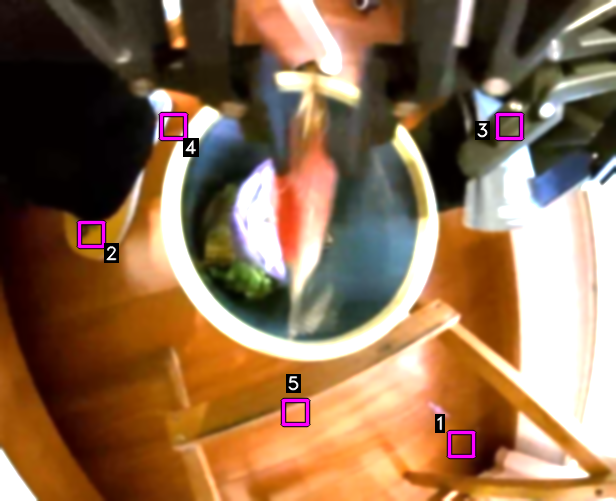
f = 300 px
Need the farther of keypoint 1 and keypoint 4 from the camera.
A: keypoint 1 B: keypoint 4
A
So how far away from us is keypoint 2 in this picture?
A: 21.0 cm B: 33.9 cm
B
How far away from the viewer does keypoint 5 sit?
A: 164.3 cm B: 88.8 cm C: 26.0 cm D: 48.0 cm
D
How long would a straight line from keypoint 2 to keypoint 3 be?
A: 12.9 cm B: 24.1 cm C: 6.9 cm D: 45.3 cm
D
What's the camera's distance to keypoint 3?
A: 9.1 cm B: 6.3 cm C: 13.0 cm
A
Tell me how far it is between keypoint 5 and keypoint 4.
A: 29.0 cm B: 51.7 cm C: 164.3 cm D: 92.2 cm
B
